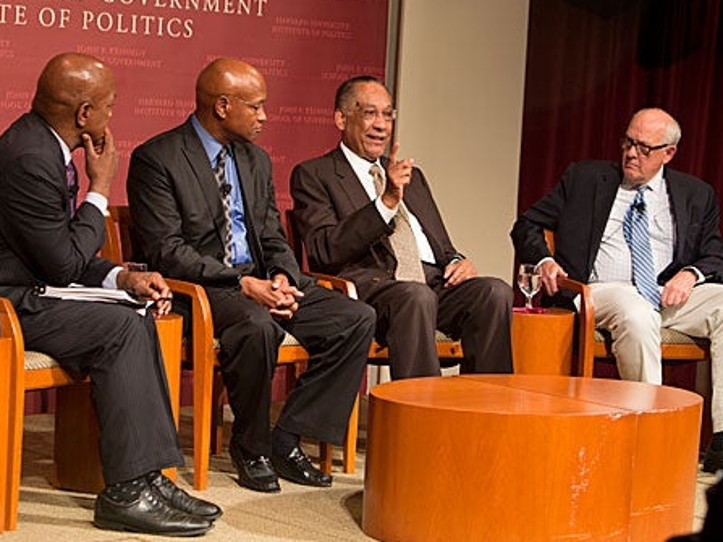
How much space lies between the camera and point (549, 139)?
7.66 metres

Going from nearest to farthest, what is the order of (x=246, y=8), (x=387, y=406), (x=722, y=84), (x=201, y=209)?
(x=387, y=406) < (x=201, y=209) < (x=246, y=8) < (x=722, y=84)

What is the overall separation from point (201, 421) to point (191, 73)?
191 cm

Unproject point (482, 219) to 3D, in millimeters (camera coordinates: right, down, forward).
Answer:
(533, -227, 7265)

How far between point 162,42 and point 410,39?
119cm

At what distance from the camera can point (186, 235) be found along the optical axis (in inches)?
210

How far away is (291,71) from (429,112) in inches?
27.2

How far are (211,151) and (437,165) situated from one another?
1.91 metres

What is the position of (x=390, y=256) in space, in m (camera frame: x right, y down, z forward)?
(0.10, -0.05, 5.78)

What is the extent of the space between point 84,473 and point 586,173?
2349mm

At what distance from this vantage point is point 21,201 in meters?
4.46

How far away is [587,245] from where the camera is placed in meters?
6.16

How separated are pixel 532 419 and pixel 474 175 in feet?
10.1

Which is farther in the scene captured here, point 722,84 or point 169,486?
point 722,84

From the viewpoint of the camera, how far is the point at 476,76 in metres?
7.18

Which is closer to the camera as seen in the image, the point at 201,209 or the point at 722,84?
the point at 201,209

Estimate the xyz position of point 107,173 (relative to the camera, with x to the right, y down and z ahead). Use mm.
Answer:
(-746, -285, 4859)

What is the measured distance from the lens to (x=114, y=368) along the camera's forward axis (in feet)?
14.7

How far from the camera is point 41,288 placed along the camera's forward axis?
4581 millimetres

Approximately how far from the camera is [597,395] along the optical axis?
15.4 feet

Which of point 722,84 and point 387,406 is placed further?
point 722,84

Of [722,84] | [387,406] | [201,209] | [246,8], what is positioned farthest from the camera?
[722,84]

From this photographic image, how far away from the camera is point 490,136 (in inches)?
284
